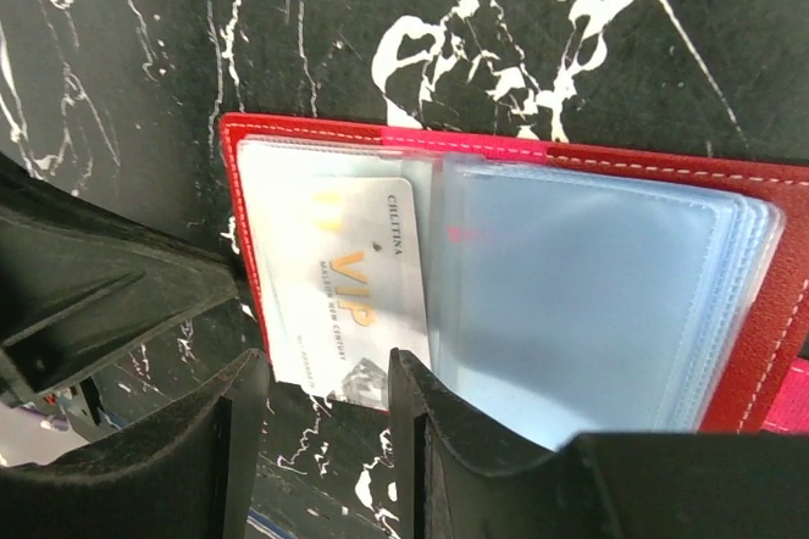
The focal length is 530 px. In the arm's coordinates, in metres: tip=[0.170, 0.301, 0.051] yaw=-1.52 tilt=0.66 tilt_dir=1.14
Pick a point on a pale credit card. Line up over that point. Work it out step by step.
Pale credit card: at (345, 277)
Going straight down, the gripper lands at: (374, 314)
Offset right in the image ~ -0.010 m
Offset up in the image ~ 0.011 m
Image right, in the arm's axes = (cos(yaw), sin(yaw)) = (cos(-1.52), sin(-1.52)) = (0.051, -0.999)
Image up, in the arm's axes = (-sin(yaw), cos(yaw)) = (0.999, 0.051)
Move = offset right * image right + offset up * image up = -0.010 * (0.051, -0.999) + 0.011 * (0.999, 0.051) = (0.010, 0.011) m
Goal = tip + move = (0.170, 0.301) + (0.010, 0.011) = (0.180, 0.312) m
Distance to move = sqrt(0.010**2 + 0.011**2) = 0.015 m
Lined up to begin with (within 0.02 m)? 0.015 < 0.02, so yes
